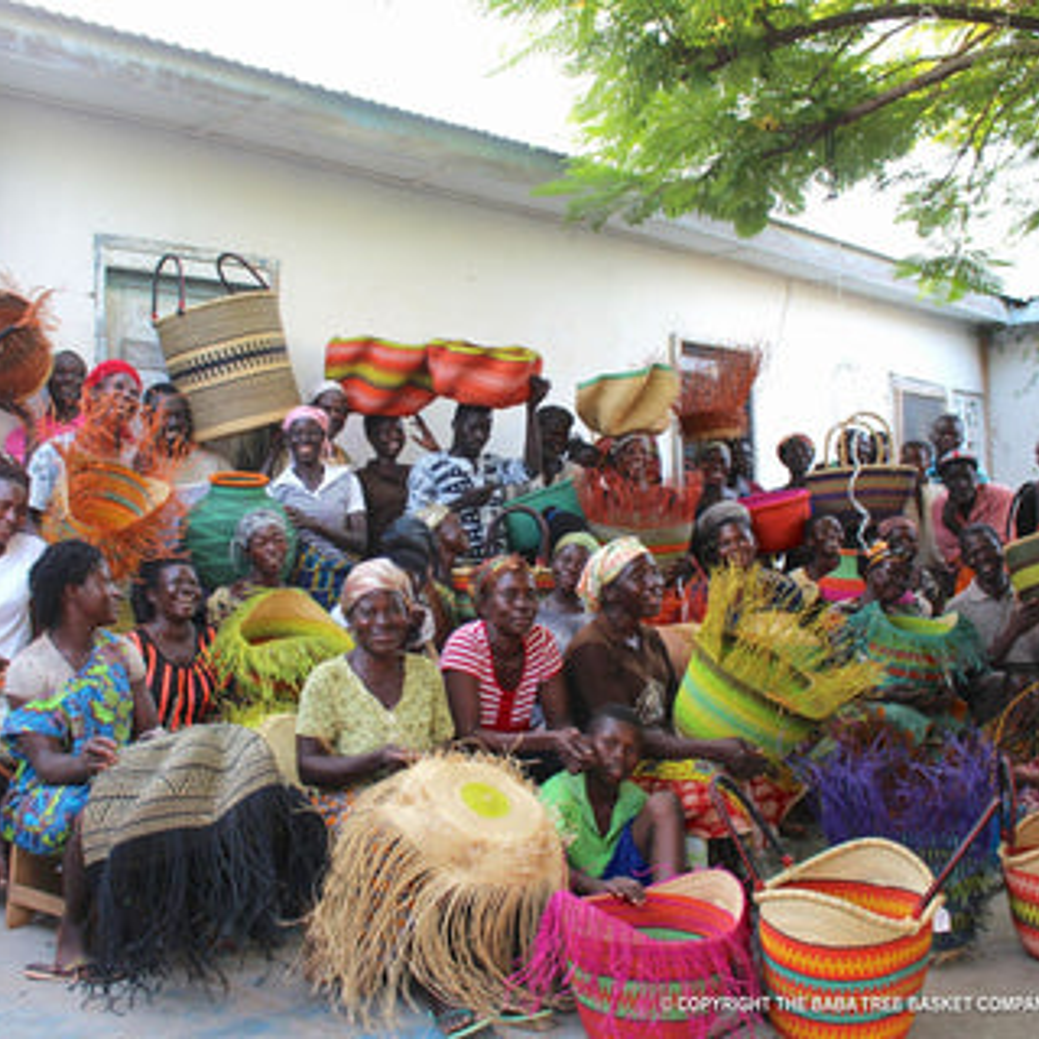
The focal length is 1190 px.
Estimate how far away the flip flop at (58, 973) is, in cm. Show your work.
Edge pixels: (21, 972), (86, 973)
True size: about 18.5 cm
Size in the image = sqrt((86 - 21)^2 + (973 - 972)^2) = 65 px
Distance from the camera = focal length * true size / size in the image = 1190 * 18.5 / 65 = 338.7 cm
